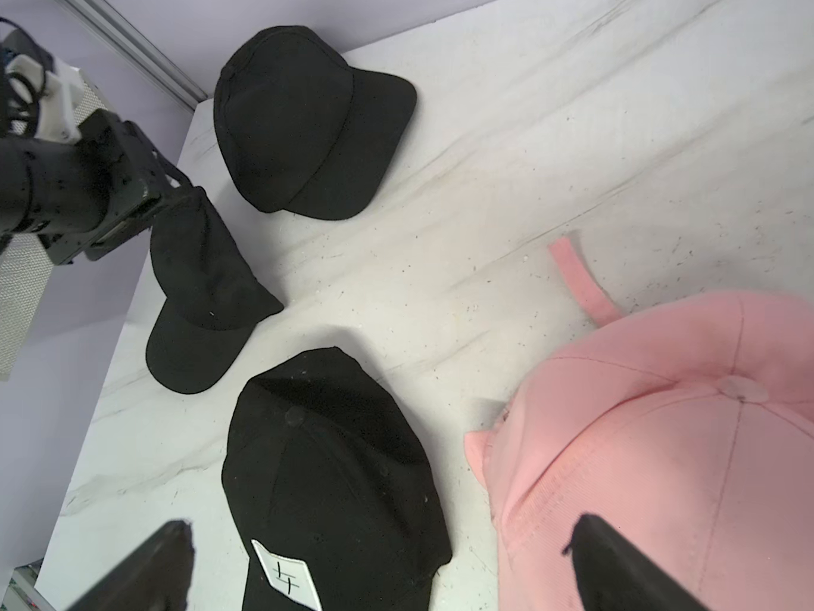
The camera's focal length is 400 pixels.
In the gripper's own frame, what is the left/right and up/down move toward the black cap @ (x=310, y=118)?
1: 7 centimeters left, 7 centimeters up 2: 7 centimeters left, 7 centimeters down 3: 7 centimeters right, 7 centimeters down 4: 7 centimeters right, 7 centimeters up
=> 1: 7 centimeters left, 7 centimeters up
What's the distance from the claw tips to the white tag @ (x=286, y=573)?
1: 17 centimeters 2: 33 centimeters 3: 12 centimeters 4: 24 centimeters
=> 4: 24 centimeters
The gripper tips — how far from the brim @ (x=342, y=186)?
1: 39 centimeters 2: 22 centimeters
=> 1: 39 centimeters
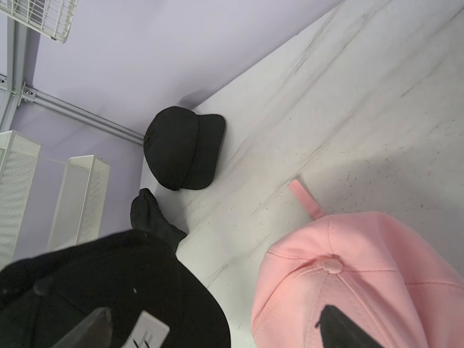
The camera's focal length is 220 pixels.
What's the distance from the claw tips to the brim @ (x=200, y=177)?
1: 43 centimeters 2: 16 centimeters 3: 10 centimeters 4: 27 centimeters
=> 1: 43 centimeters
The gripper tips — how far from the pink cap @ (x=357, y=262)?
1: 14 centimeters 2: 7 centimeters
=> 1: 14 centimeters
